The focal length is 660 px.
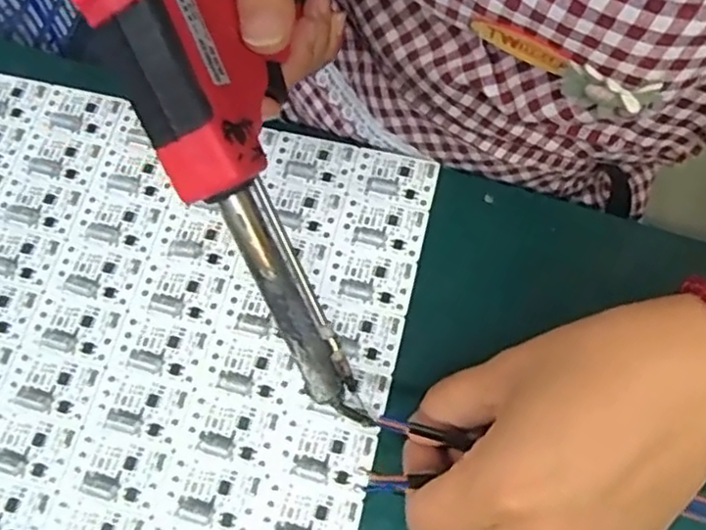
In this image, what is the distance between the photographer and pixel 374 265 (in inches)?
11.71

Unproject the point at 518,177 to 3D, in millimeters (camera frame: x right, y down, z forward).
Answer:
(98, -52, 380)

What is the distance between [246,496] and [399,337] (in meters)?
0.089

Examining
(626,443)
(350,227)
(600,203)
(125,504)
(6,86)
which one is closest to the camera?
(626,443)

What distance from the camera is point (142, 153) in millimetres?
322

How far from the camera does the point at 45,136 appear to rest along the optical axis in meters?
0.328

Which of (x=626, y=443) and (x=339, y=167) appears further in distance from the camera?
(x=339, y=167)

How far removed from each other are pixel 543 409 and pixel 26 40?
1.109 m

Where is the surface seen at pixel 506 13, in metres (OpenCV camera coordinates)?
(0.056, -0.091, 0.232)

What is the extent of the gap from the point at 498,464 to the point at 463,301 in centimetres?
9.9

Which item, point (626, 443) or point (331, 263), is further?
point (331, 263)

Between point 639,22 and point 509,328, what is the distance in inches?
5.30

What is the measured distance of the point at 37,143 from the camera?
0.327 metres

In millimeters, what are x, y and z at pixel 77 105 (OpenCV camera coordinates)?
(-138, -81, 332)

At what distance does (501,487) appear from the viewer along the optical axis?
20.1 centimetres

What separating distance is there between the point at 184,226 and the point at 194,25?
0.111 meters

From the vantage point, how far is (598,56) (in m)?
0.226

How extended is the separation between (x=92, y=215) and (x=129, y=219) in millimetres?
18

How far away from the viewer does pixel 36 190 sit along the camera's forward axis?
1.044 ft

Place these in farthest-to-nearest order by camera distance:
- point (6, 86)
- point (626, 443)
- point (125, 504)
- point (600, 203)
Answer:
point (600, 203), point (6, 86), point (125, 504), point (626, 443)

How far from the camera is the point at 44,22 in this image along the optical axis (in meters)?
1.074

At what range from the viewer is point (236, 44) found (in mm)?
243

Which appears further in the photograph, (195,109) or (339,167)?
(339,167)
